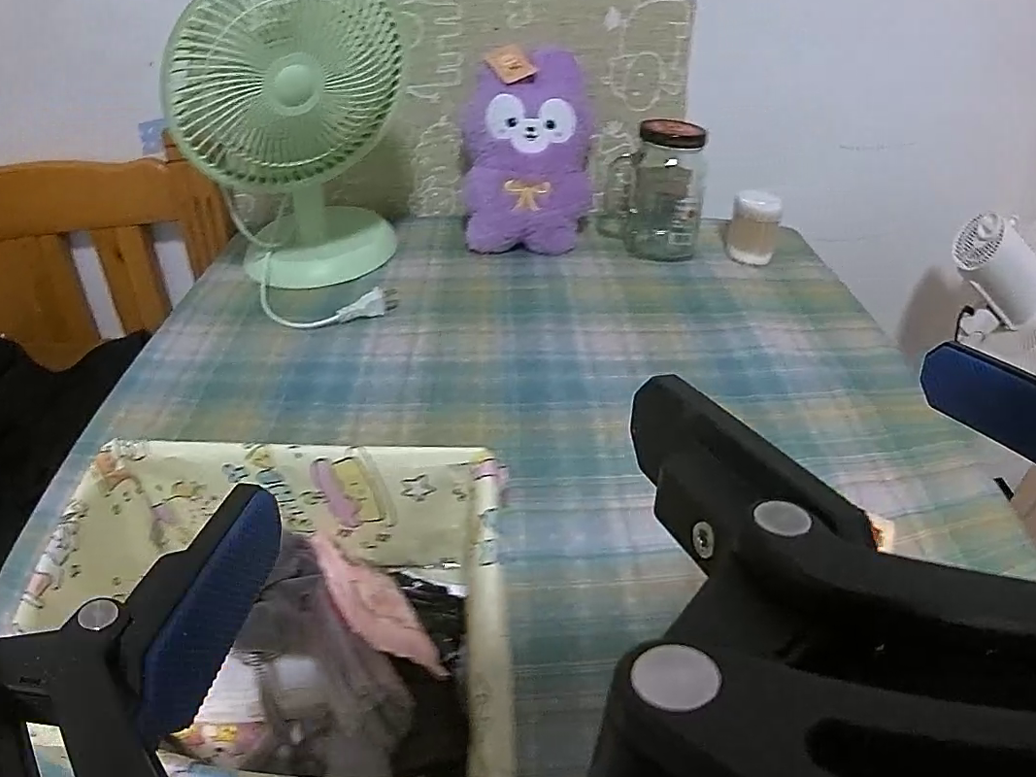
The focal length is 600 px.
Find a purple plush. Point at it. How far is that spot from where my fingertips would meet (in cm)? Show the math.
Where the fingertips would meet: at (505, 480), depth ≈ 13.1 cm
Purple plush: at (529, 134), depth ≈ 58.4 cm
Ahead = object depth − fingertip depth = 58.4 − 13.1 = 45.3 cm
Right of the fingertips ≈ 2.4 cm
Down from the fingertips ≈ -22.7 cm
Total distance = √(ahead² + right² + down²) = √(45.3² + 2.4² + (-22.7)²) = 50.7 cm
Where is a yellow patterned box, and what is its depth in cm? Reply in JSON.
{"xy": [394, 506], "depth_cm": 26.2}
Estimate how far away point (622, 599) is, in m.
0.292
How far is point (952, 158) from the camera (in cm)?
66.6
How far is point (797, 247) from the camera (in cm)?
66.8
